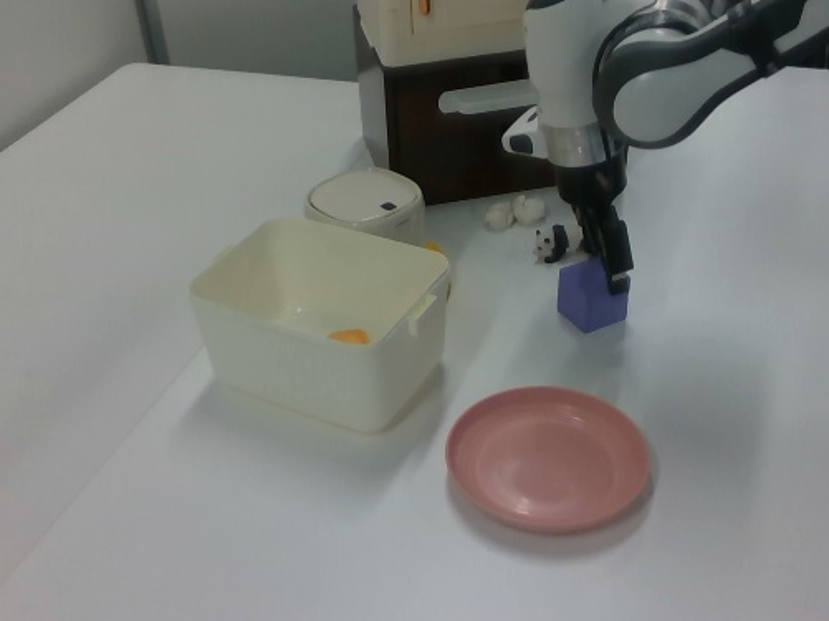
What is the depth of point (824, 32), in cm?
83.8
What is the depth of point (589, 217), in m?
1.11
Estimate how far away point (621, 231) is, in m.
1.06
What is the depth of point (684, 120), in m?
0.90
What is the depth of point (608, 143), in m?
1.03
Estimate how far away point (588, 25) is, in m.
0.96
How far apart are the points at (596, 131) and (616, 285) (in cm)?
18.8
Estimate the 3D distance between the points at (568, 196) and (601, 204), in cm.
3.6
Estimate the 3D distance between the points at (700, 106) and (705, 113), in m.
0.01
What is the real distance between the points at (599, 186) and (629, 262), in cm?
8.9
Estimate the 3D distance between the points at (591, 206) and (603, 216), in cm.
1.9
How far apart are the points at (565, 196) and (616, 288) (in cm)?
12.1
